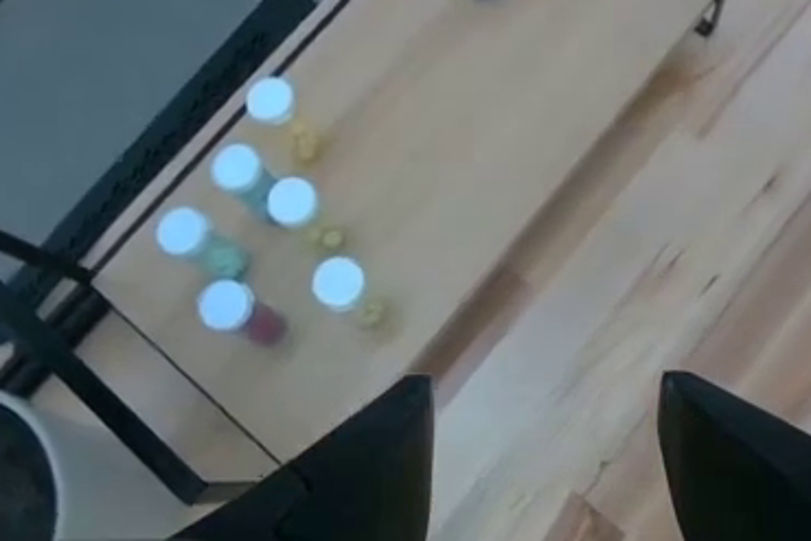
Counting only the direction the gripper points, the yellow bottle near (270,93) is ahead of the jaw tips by 313 mm.
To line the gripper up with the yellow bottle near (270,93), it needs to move 129 mm to the left.
